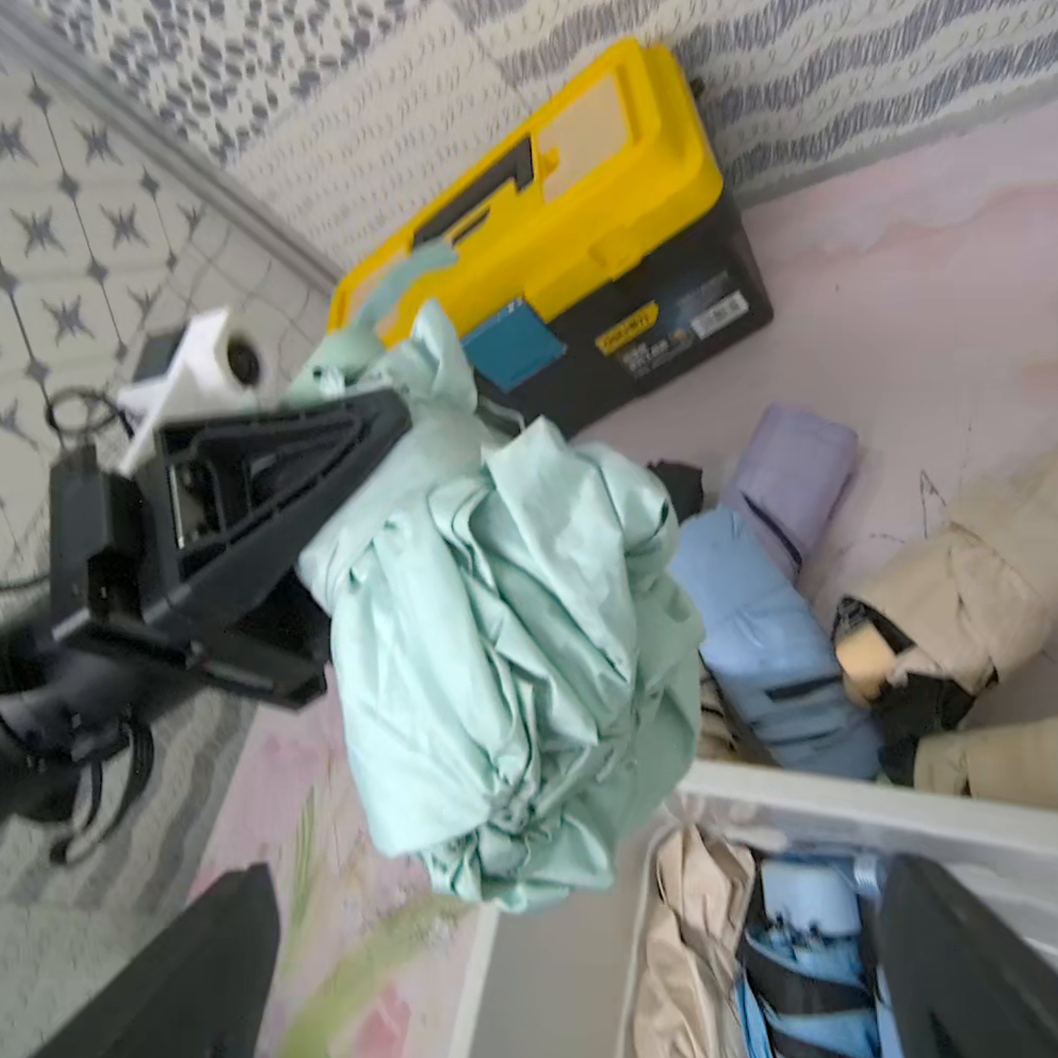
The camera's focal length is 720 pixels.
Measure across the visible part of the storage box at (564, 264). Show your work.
True span ≈ 21.7 cm
Endpoints: (478, 165), (665, 380)
Span in pixels = √((665 - 478)² + (380 - 165)²) = 285 px
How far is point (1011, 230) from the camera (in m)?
0.47
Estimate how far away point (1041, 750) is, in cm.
30.1
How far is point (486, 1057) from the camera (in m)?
0.30
